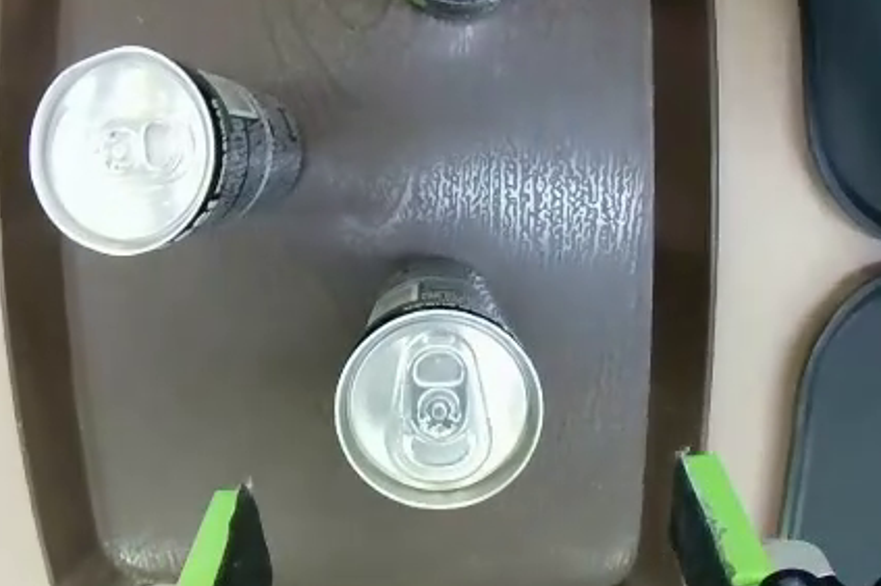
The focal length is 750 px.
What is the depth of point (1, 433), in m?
0.32
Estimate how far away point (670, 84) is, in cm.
28.3
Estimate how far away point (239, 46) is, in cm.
28.7
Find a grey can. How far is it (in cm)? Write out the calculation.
Pixel: (437, 406)
Edge pixels: (356, 347), (539, 436)
Size in the image = √((539 - 356)² + (436 - 347)²) = 203 px
Real size ≈ 5.1 cm
Distance from the camera = focal length · real size / size in the image = 750 · 5.1 / 203 = 18.8 cm
